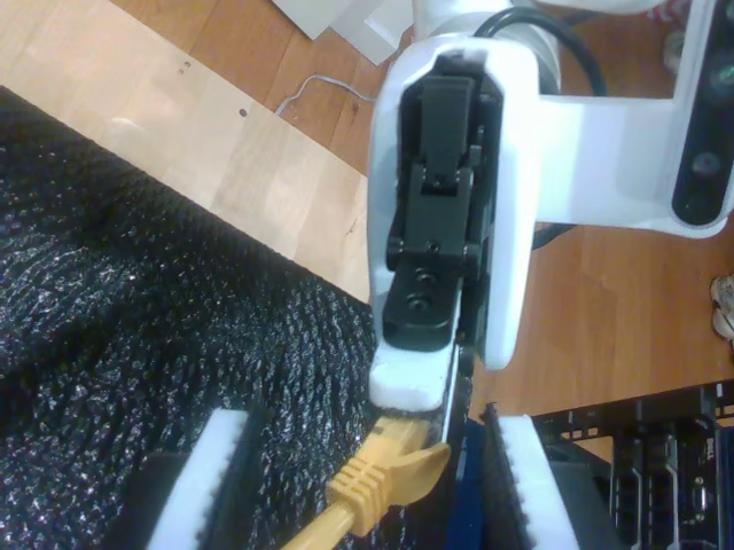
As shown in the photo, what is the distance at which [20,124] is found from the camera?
42.5cm

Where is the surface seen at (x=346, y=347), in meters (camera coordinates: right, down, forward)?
(-0.022, 0.058, 0.537)

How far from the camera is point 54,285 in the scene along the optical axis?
16.33 inches

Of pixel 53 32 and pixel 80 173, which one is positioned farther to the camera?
pixel 53 32

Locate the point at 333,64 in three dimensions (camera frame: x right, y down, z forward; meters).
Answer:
(-0.123, -0.606, 2.042)

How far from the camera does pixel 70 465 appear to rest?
1.306 feet

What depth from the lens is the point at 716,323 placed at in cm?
282.6

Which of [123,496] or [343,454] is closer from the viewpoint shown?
[123,496]

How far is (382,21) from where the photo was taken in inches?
79.41

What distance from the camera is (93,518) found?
0.398m

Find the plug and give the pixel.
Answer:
[384,477]

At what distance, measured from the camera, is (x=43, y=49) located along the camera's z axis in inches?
22.39

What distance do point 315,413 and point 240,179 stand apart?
0.821ft

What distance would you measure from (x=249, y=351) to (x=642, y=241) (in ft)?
8.016

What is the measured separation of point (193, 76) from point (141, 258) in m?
0.267

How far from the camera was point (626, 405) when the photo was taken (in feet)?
1.827

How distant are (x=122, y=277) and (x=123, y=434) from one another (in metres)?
0.096

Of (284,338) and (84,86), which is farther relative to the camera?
(84,86)
